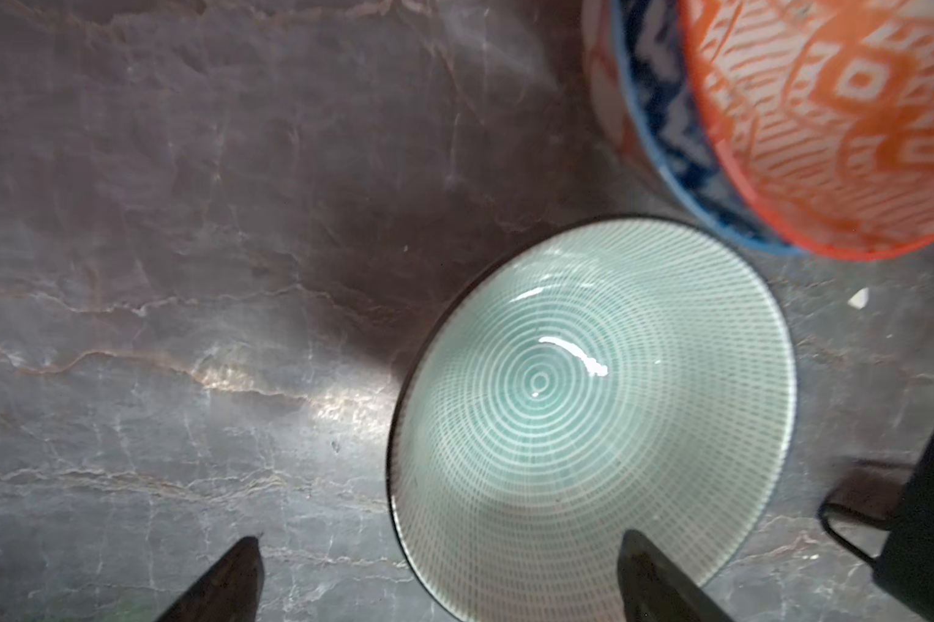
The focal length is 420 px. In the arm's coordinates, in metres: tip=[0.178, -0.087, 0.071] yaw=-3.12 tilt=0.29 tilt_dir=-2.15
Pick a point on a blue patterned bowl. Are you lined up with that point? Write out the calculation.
Blue patterned bowl: at (652, 102)
Going straight down, the gripper lands at: (426, 512)
Gap right in the image ≈ 0.045 m
Gap up in the image ≈ 0.093 m
Image right, in the arm's axes = (cos(yaw), sin(yaw)) = (cos(-3.12), sin(-3.12)) = (-1.000, -0.022)
Image up, in the arm's axes = (-sin(yaw), cos(yaw)) = (0.022, -1.000)
Move = gap right * image right + gap up * image up = 0.045 * (-1.000, -0.022) + 0.093 * (0.022, -1.000) = (-0.043, -0.094) m
New position = tip + move = (0.178, -0.087) + (-0.043, -0.094) = (0.135, -0.181) m
Length of the move = sqrt((-0.043)^2 + (-0.094)^2) = 0.103 m
Lined up (within 0.02 m)? 0.103 >= 0.02, so no
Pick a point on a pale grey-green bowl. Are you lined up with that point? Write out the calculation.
Pale grey-green bowl: at (589, 427)
Going straight down, the gripper lands at: (426, 512)
Gap right in the image ≈ 0.066 m
Gap up in the image ≈ 0.001 m
Image right, in the arm's axes = (cos(yaw), sin(yaw)) = (cos(-3.12), sin(-3.12)) = (-1.000, -0.022)
Image up, in the arm's axes = (-sin(yaw), cos(yaw)) = (0.022, -1.000)
Move = gap right * image right + gap up * image up = 0.066 * (-1.000, -0.022) + 0.001 * (0.022, -1.000) = (-0.066, -0.002) m
New position = tip + move = (0.178, -0.087) + (-0.066, -0.002) = (0.112, -0.089) m
Length of the move = sqrt((-0.066)^2 + (-0.002)^2) = 0.066 m
Lined up (within 0.02 m)? 0.066 >= 0.02, so no
